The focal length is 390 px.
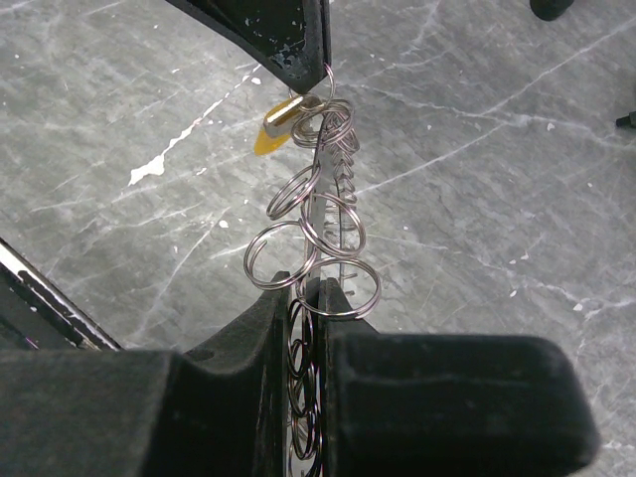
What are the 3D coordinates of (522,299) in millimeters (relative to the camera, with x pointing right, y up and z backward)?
(199, -65, -392)

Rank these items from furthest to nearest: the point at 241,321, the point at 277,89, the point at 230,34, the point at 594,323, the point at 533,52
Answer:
the point at 533,52 → the point at 594,323 → the point at 277,89 → the point at 230,34 → the point at 241,321

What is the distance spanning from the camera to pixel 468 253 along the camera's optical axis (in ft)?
1.28

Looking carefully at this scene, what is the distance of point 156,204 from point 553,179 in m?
0.40

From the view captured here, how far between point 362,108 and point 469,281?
20.2 cm

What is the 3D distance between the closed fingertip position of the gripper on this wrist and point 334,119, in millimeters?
64

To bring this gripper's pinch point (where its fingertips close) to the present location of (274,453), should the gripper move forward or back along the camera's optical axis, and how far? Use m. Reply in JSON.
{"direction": "back", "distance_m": 0.063}

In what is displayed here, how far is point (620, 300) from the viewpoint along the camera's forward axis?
16.17 inches

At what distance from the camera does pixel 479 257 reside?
0.39m

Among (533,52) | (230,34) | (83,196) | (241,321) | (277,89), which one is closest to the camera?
(241,321)

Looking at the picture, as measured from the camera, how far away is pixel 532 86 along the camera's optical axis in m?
0.42

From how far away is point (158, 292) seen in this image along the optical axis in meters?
0.34

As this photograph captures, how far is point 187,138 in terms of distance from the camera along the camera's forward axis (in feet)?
1.17

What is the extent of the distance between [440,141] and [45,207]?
37.1 centimetres

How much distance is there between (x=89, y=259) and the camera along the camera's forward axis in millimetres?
332

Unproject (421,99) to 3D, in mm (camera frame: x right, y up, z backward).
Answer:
(99, 140, -401)

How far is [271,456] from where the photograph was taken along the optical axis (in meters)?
0.08

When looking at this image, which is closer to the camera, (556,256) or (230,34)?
(230,34)

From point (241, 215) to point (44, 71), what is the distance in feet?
0.71

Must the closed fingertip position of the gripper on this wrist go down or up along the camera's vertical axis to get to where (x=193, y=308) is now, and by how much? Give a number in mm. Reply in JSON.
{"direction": "down", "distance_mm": 47}

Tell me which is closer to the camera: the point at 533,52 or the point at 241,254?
the point at 241,254

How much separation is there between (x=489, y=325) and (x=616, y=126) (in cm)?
27.4

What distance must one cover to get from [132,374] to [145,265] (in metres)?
0.34

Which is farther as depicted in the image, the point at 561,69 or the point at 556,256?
the point at 561,69

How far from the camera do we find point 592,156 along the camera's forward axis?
42.7cm

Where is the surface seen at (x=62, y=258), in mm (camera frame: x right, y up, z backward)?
(-224, -20, -329)

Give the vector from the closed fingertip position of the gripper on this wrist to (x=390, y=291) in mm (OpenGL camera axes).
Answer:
(64, -36, -222)
